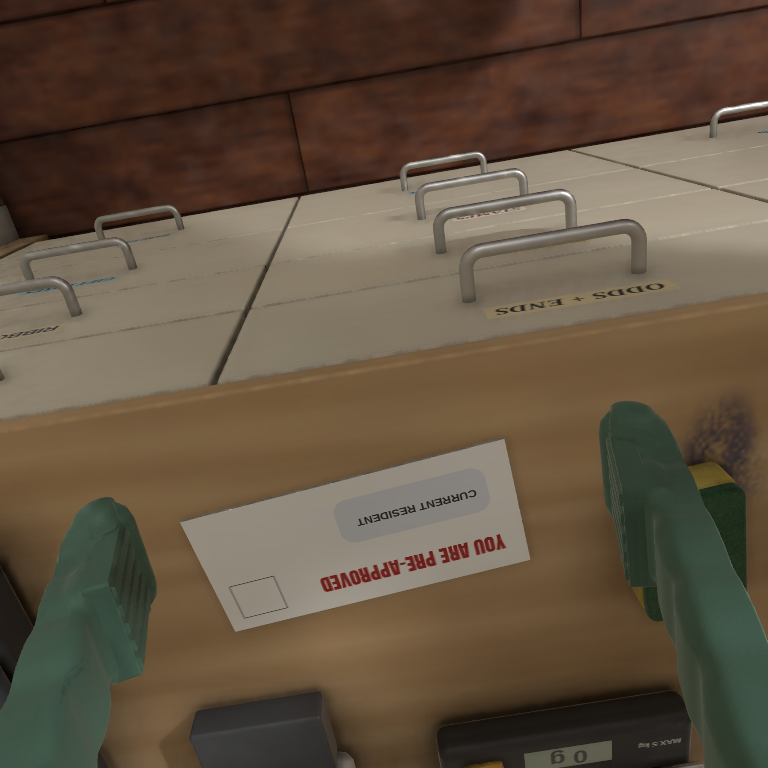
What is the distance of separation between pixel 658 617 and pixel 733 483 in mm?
104

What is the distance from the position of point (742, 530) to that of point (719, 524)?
0.016 metres

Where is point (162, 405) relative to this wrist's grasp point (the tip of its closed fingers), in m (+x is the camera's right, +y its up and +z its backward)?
(-0.125, 0.020, -0.191)

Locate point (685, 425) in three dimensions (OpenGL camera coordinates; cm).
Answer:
(18.6, -2.6, -38.9)

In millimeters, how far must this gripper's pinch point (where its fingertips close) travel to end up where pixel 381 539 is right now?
247

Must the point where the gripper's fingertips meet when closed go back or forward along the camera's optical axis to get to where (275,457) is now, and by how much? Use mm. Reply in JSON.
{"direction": "forward", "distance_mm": 209}

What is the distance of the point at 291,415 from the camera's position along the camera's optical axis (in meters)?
0.372

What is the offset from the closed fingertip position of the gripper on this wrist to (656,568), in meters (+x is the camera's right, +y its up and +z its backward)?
(0.057, -0.004, 0.050)

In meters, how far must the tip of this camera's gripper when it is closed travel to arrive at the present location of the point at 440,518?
0.242

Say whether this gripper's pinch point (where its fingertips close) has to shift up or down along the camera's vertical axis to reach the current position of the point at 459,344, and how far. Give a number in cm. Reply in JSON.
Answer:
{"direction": "up", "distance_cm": 5.6}

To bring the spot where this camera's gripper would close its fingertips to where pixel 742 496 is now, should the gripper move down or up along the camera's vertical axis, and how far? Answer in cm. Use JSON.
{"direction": "down", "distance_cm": 3.5}

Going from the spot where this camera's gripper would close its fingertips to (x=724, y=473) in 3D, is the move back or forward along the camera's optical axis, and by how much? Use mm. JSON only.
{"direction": "forward", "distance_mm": 213}

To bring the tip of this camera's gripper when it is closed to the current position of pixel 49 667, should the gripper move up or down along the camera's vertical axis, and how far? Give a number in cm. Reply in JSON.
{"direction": "down", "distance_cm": 1.9}

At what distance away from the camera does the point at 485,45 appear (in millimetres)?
1051

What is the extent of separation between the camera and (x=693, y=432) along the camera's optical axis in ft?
1.283

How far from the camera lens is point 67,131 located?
3.521 feet

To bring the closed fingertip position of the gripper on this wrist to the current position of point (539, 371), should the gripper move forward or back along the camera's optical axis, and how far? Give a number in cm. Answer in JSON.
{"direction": "forward", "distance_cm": 19.4}

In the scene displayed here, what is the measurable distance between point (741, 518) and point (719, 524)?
0.013 metres

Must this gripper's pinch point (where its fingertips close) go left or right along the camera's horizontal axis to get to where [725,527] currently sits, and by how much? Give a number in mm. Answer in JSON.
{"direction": "right", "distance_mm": 212}

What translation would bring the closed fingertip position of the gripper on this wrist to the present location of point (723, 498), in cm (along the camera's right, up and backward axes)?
(20.5, -3.6, -20.0)
